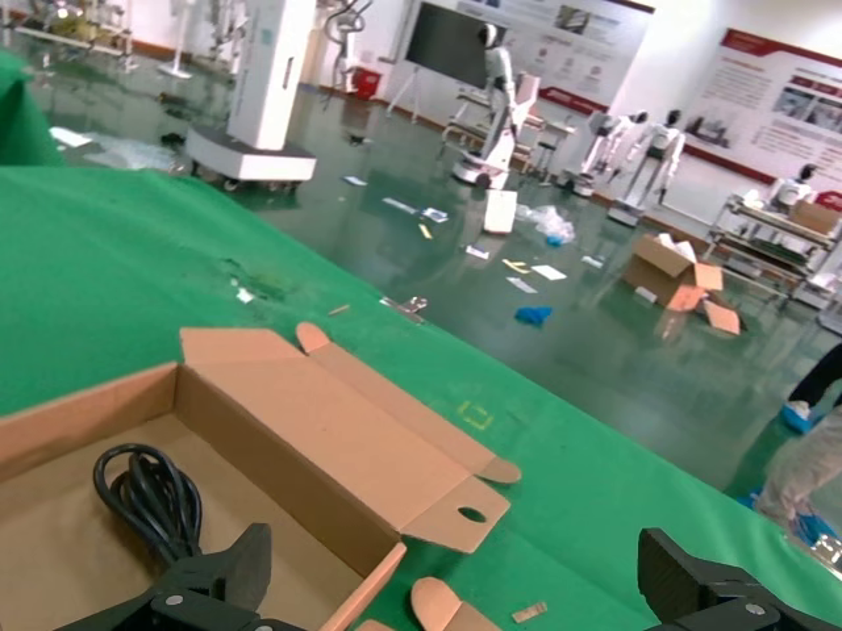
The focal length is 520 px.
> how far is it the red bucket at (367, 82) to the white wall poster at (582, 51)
102.3 inches
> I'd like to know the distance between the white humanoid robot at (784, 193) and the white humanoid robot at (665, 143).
51.9 inches
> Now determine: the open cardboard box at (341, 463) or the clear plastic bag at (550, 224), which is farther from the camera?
The clear plastic bag
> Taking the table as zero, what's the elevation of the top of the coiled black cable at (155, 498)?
1.1 inches
